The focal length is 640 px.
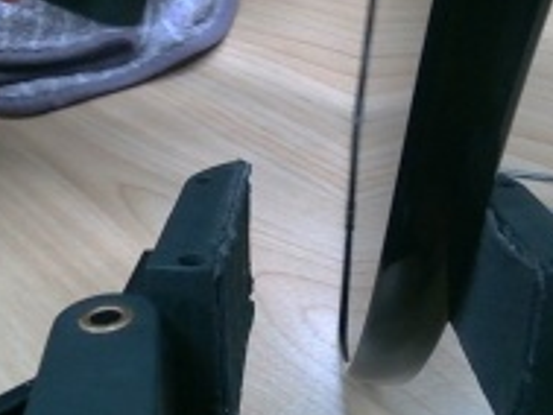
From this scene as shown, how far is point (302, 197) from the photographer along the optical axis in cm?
22.7

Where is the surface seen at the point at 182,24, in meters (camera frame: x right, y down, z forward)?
(-0.046, -0.091, 0.317)

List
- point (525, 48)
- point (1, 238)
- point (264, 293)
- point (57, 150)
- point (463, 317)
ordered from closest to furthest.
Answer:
point (525, 48) < point (463, 317) < point (264, 293) < point (1, 238) < point (57, 150)

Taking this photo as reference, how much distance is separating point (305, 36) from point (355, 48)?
30 millimetres

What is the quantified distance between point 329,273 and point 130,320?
0.431ft

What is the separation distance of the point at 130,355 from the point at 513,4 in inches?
2.08

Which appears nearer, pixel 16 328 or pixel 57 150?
pixel 16 328

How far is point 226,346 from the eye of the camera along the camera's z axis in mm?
78

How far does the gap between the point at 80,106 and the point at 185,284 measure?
24.6cm

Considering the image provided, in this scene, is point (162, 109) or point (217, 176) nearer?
point (217, 176)

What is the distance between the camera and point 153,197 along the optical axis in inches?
9.40

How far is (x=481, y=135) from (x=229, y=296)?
3.6cm

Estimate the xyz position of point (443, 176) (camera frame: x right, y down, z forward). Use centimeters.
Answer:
(2.0, -0.4, 7.7)

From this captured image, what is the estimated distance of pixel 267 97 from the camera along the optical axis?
0.282m

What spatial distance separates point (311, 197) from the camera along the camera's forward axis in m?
0.226

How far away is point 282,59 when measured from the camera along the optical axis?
0.306 m

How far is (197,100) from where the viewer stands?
0.945 ft

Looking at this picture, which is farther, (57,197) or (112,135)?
(112,135)

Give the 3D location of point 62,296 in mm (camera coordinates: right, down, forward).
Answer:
(-68, 28, 206)

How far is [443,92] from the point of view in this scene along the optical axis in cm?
7.0

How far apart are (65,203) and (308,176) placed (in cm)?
9.2

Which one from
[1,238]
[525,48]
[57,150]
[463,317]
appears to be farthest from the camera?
[57,150]

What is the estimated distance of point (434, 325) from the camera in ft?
0.306
